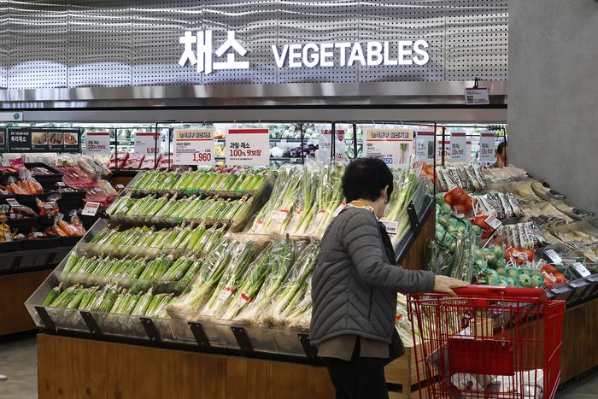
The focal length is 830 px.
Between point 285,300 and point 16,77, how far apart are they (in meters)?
9.88

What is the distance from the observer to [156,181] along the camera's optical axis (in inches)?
213

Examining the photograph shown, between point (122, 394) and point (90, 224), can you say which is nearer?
point (122, 394)

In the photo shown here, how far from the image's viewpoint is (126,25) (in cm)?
1186

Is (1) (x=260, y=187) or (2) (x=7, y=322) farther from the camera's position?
(2) (x=7, y=322)

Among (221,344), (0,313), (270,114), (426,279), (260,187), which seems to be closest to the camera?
(426,279)

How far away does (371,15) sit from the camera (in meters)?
10.4

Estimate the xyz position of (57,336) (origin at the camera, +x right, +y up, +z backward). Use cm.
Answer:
(-137, -77, -467)

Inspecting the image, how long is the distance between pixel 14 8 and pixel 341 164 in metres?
9.46

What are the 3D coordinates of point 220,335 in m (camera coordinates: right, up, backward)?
(-0.39, -0.68, -4.14)

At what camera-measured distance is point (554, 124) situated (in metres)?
7.78

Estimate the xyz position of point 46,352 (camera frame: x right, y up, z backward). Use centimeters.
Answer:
(-143, -87, -468)

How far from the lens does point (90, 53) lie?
12109 millimetres

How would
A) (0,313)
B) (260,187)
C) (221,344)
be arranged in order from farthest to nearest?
(0,313), (260,187), (221,344)

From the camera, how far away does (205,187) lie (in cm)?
521

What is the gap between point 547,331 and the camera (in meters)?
2.70

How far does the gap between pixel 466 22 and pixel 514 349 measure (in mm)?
7596

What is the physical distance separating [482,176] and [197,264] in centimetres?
318

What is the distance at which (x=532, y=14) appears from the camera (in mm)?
7980

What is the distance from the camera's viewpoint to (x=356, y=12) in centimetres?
1042

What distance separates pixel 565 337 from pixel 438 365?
3345 millimetres

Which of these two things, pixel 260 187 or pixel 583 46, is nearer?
pixel 260 187

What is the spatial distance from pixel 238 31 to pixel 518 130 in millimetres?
4449
